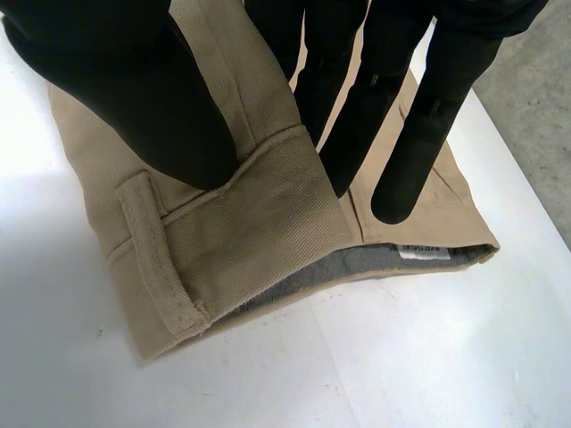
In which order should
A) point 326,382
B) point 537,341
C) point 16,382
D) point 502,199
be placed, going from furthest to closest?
point 502,199, point 537,341, point 326,382, point 16,382

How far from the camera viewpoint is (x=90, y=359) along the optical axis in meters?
0.122

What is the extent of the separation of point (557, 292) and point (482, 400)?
24.5 cm

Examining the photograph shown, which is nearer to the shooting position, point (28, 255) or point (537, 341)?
point (28, 255)

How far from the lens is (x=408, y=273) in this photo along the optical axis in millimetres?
250

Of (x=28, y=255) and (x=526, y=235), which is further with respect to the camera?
(x=526, y=235)

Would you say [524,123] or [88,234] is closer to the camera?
[88,234]

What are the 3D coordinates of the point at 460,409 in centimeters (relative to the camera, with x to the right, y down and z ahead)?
(11.6, 12.9, 22.6)

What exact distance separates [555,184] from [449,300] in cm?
42.4

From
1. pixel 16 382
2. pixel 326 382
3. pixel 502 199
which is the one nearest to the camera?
pixel 16 382

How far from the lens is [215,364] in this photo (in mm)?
146

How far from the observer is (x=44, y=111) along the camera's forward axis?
147mm

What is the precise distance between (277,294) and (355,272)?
6.3cm

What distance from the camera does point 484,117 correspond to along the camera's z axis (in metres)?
0.548

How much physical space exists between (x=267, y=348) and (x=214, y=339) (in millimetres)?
27

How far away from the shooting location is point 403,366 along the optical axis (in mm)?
210

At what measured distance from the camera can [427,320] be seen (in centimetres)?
24.0

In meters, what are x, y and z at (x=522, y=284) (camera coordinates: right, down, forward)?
(0.246, 0.076, 0.357)

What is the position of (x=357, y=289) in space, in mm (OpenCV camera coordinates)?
(46, 48, 214)

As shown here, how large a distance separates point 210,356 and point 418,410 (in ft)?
0.447

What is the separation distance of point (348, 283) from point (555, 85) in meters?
0.527

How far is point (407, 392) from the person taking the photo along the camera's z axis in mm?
204

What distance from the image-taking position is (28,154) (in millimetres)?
137
